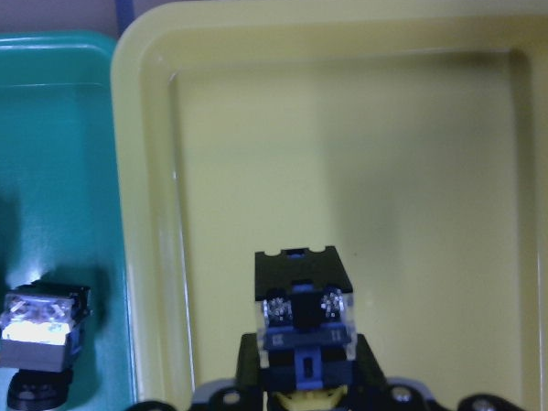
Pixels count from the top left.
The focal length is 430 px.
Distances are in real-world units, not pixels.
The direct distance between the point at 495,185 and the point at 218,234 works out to 167 millimeters.
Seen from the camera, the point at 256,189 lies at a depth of 244 millimeters.
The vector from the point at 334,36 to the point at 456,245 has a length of 140 millimeters.
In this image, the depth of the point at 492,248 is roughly 257 millimeters.
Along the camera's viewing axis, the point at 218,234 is 243 millimeters out.
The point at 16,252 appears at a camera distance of 236 millimeters.
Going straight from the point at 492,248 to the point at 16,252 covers 277 millimeters.
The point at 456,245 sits 255 millimeters from the camera.
